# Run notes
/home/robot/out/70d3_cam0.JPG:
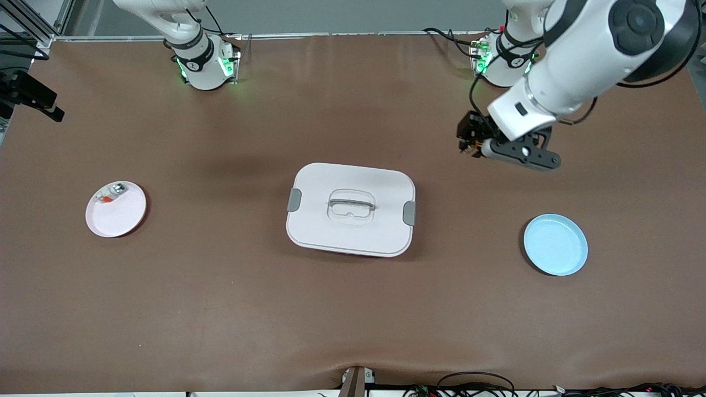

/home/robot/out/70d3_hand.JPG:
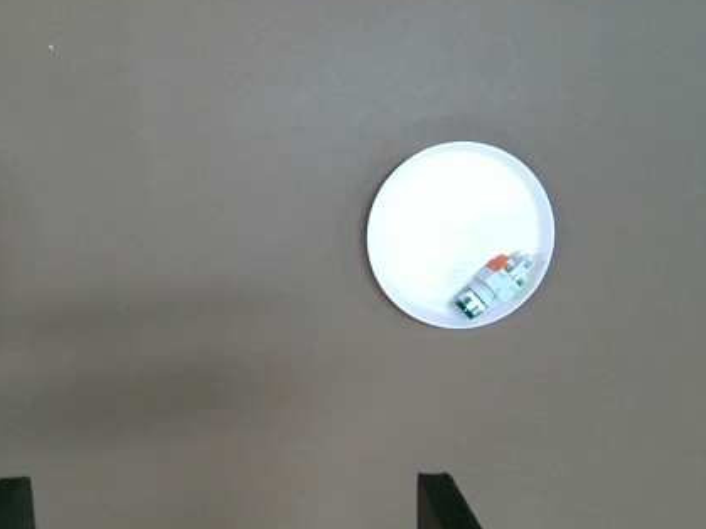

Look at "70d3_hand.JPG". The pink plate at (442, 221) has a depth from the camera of 651 millimeters.
